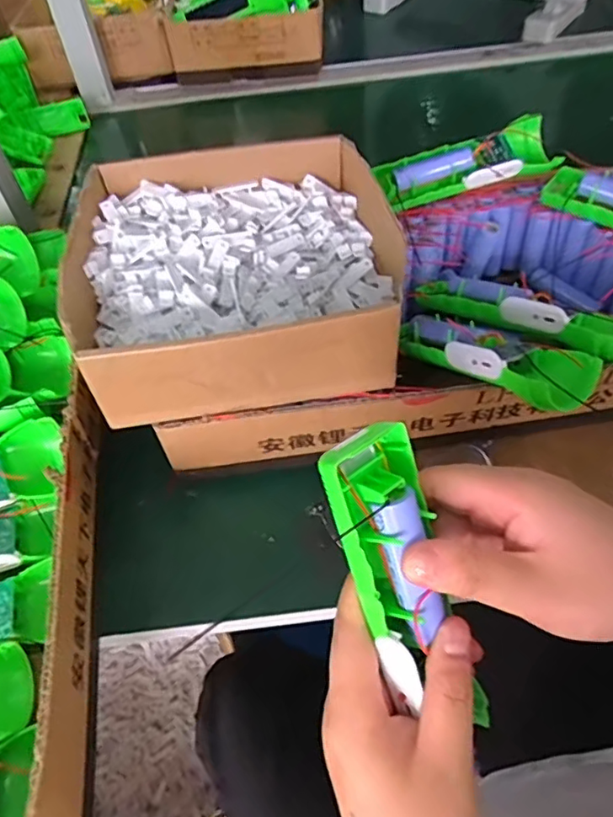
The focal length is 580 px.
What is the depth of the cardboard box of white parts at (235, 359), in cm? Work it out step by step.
Edges: (59, 275), (406, 275)
Real size ≈ 24.3 cm
Apparent size = 406 − 59 = 347 px
Distance from the camera = focal length × real size ÷ apparent size = 580 × 24.3 ÷ 347 = 40.6 cm
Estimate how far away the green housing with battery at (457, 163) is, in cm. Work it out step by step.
Edges: (386, 197), (543, 142)
Real size ≈ 14.1 cm
Apparent size = √((543 − 386)² + (197 − 142)²) = 166 px
Distance from the camera = focal length × real size ÷ apparent size = 580 × 14.1 ÷ 166 = 49.3 cm
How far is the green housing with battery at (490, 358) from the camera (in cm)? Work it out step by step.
Edges: (400, 339), (596, 389)
Real size ≈ 13.5 cm
Apparent size = √((596 − 400)² + (389 − 339)²) = 202 px
Distance from the camera = focal length × real size ÷ apparent size = 580 × 13.5 ÷ 202 = 38.8 cm
